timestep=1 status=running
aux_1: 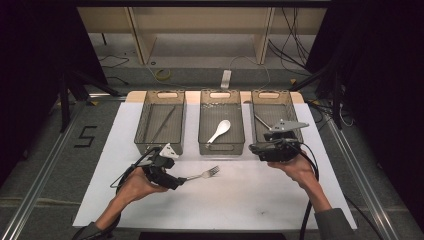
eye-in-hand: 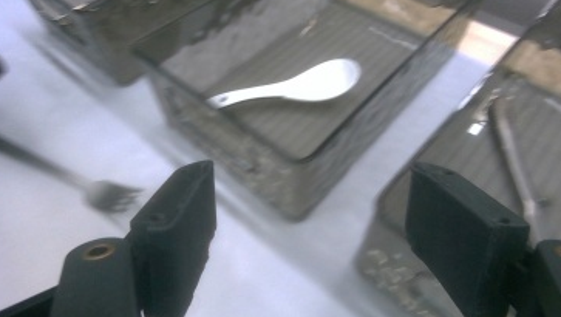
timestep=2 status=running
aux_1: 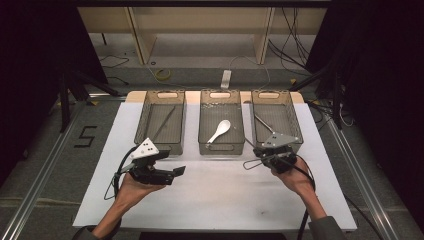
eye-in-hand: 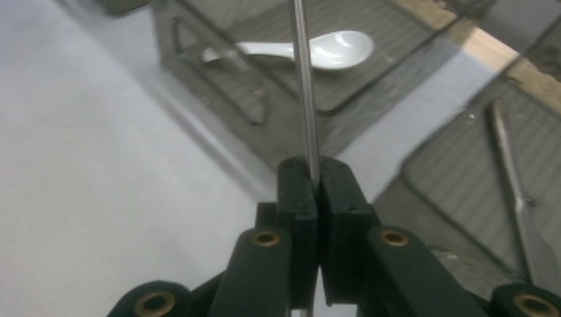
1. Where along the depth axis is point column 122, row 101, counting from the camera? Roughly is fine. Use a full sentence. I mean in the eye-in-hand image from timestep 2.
The distance between the camera and point column 122, row 101 comes out to 235 mm.
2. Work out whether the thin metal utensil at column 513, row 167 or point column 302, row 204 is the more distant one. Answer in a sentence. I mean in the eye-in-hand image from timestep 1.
Between point column 302, row 204 and the thin metal utensil at column 513, row 167, the one that lies farther from the camera is the thin metal utensil at column 513, row 167.
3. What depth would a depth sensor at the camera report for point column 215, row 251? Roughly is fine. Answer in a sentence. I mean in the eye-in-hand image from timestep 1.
In camera coordinates, point column 215, row 251 has a depth of 223 mm.
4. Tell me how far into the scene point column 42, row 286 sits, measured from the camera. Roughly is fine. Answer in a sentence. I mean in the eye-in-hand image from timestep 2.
The distance from the camera to point column 42, row 286 is 166 mm.
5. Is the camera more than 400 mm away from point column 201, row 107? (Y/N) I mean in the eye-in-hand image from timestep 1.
N
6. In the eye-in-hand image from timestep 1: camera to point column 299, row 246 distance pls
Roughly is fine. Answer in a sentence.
In camera coordinates, point column 299, row 246 has a depth of 225 mm.
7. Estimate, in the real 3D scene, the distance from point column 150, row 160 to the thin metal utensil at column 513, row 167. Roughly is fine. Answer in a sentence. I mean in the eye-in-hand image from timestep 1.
distance from point column 150, row 160 to the thin metal utensil at column 513, row 167 is roughly 282 mm
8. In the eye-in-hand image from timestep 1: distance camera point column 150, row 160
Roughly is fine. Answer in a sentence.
Point column 150, row 160 lies at roughly 266 mm from the camera.
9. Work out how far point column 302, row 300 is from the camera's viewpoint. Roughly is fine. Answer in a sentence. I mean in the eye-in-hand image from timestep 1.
The distance between the lens and point column 302, row 300 is 205 mm.
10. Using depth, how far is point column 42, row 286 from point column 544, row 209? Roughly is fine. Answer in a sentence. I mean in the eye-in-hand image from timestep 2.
The distance separating point column 42, row 286 and point column 544, row 209 is roughly 326 mm.
